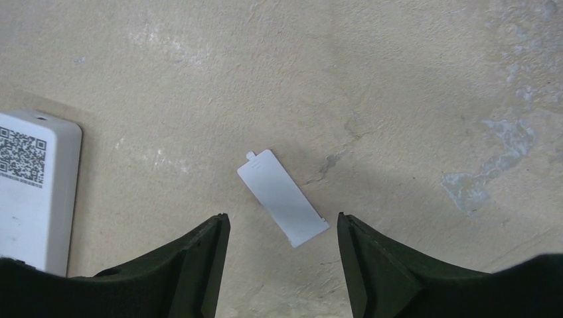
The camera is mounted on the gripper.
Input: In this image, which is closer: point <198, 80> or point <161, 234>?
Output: Point <198, 80>.
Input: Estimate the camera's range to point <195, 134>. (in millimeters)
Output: Roughly 166 millimetres.
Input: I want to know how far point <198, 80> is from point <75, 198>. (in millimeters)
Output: Roughly 112 millimetres.
